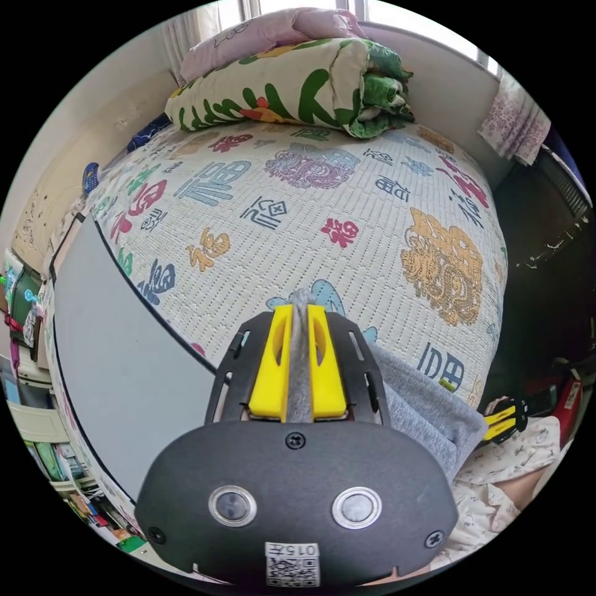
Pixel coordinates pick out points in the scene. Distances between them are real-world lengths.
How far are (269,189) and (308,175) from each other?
3.37 inches

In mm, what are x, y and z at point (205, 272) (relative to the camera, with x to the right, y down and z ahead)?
(-127, -35, 220)

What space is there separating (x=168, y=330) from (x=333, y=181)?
36.9 centimetres

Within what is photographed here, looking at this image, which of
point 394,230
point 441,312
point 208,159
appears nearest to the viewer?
point 441,312

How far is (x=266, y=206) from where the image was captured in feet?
0.855

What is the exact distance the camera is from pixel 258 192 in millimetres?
276

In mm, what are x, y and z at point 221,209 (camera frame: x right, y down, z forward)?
(-134, -153, 266)

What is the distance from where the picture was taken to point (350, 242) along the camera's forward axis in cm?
23.5

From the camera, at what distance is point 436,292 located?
0.671ft

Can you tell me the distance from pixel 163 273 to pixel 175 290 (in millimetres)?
47

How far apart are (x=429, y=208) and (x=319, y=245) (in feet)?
0.867

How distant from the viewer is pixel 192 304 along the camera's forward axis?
0.204m

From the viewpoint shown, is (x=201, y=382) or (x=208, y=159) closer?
(x=201, y=382)

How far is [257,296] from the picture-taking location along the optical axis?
0.205m

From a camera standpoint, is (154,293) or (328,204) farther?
(328,204)

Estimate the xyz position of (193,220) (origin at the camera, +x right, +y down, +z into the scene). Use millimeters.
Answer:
(-185, -138, 261)

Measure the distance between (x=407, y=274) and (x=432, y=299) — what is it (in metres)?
0.051

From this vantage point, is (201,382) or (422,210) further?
(422,210)

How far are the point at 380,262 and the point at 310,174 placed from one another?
0.224 m

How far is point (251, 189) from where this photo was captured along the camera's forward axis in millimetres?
281

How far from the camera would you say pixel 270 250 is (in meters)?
0.229

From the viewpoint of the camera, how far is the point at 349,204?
26.4cm

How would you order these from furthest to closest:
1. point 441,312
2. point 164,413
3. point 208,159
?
1. point 208,159
2. point 441,312
3. point 164,413
